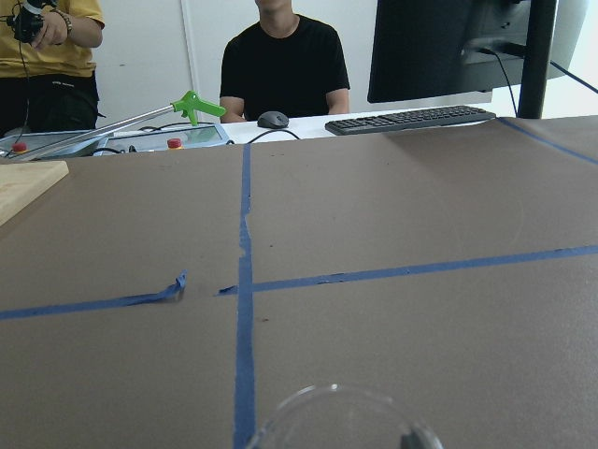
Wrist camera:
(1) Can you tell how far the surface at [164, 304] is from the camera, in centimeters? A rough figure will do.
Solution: 28 centimeters or so.
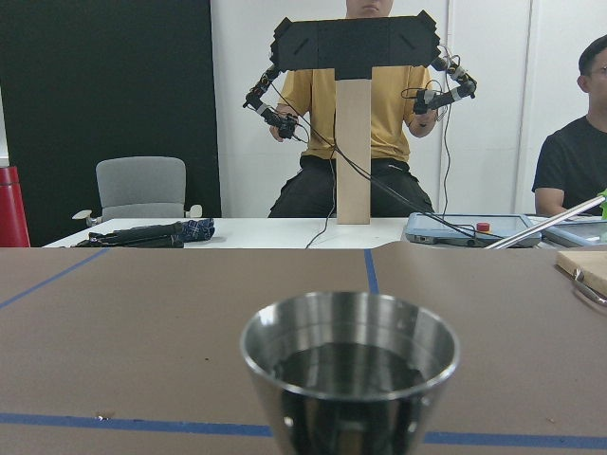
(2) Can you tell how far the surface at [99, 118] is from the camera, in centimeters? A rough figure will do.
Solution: 231 centimeters or so.
